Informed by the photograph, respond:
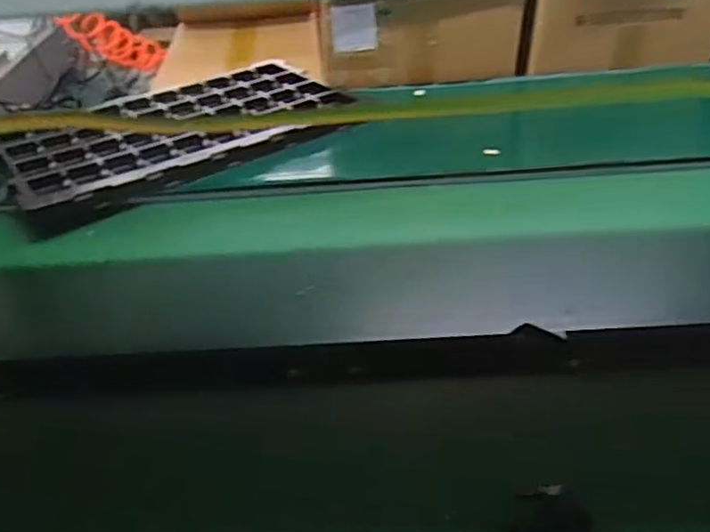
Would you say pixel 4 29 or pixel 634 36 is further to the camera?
pixel 634 36

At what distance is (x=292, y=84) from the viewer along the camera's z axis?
3.680 feet

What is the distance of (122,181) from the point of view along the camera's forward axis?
2.681 feet

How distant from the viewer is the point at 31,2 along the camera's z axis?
0.530 metres

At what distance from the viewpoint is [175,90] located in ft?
3.642

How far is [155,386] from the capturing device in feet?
1.941

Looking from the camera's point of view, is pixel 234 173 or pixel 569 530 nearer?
pixel 569 530

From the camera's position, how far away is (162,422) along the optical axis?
590 mm

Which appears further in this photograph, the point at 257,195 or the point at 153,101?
the point at 153,101

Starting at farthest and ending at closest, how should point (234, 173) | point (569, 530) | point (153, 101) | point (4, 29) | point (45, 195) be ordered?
point (153, 101)
point (234, 173)
point (45, 195)
point (4, 29)
point (569, 530)

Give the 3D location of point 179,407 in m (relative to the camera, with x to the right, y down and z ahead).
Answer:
(-0.170, 0.136, 0.604)

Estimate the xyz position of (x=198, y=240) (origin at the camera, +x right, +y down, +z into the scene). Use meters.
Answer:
(-0.225, -0.037, 0.894)

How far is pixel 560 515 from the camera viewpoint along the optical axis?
0.456 meters

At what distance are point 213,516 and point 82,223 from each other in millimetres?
411

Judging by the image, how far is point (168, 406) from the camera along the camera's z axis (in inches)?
23.48

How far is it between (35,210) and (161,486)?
40.0 centimetres

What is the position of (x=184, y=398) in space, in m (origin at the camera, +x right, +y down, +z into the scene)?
(-0.166, 0.128, 0.610)

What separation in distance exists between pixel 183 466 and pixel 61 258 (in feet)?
1.139

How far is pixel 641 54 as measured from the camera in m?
1.143

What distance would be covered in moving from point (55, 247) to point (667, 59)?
104.3 centimetres

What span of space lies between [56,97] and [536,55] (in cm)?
94.9

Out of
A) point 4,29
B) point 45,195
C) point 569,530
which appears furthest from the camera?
point 45,195

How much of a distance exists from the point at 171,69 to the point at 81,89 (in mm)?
208
